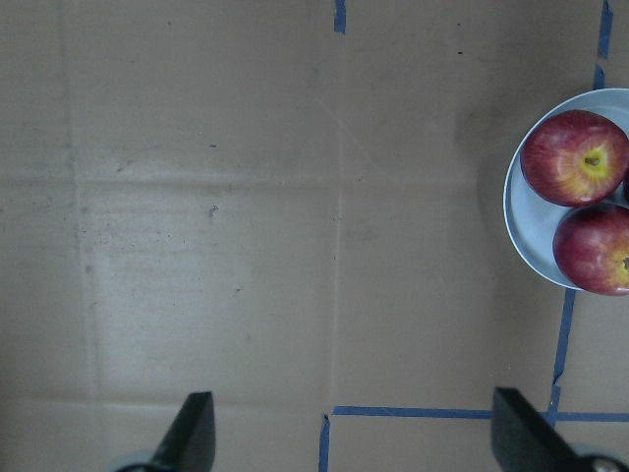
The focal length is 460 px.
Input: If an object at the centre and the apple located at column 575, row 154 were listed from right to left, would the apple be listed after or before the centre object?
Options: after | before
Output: before
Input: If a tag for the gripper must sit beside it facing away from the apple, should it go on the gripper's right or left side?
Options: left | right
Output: left
